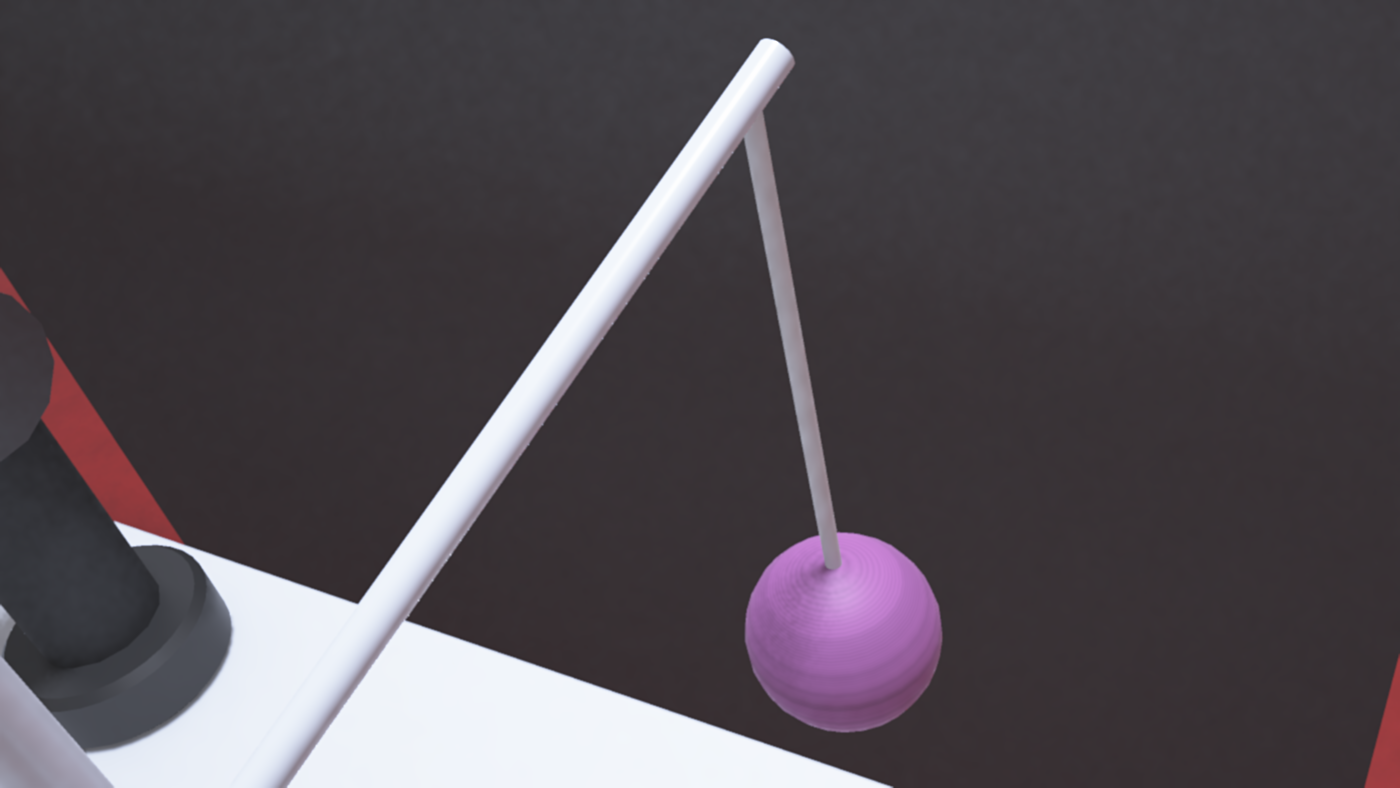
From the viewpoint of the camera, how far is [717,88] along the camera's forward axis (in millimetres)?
645

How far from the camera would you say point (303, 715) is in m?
0.171

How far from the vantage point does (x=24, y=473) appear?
0.506m

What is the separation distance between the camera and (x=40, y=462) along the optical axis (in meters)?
0.513

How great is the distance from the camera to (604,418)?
0.879 metres

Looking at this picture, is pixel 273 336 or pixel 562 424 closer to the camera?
pixel 562 424

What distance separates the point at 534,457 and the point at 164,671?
41.5 centimetres

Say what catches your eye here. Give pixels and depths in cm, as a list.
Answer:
- ball (843, 633): 26.3 cm

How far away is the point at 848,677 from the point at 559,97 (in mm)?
500

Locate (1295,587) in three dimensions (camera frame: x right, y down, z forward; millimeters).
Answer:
(315, 102, 684)

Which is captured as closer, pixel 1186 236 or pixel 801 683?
pixel 801 683

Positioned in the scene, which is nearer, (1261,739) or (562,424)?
(1261,739)

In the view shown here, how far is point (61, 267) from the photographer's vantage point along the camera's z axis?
3.637 feet

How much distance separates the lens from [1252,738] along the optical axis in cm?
78.2

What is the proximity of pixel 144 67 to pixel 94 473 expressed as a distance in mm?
1269

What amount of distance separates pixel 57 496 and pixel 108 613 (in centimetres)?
6.2

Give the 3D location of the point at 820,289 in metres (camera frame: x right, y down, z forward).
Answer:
(0.066, -0.057, 0.703)

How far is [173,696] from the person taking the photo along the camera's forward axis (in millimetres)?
568
